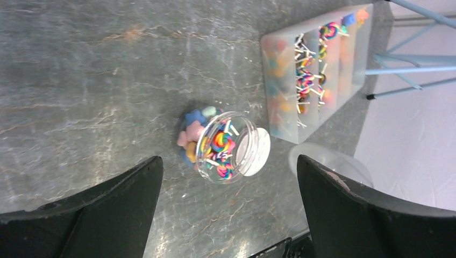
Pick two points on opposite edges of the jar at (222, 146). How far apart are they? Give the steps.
True size ≈ 7.9 cm
Edge pixels: (214, 182), (232, 111)
Size in the image = √((232 - 214)² + (182 - 111)²) = 73 px
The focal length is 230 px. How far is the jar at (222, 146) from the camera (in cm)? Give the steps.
Depth = focal length · true size / size in the image = 230 · 7.9 / 73 = 24.9 cm
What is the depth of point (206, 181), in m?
0.329
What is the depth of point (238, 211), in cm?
40.4
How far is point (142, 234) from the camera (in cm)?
11.2
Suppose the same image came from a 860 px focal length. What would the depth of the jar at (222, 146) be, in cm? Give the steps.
Depth = focal length · true size / size in the image = 860 · 7.9 / 73 = 93.1 cm
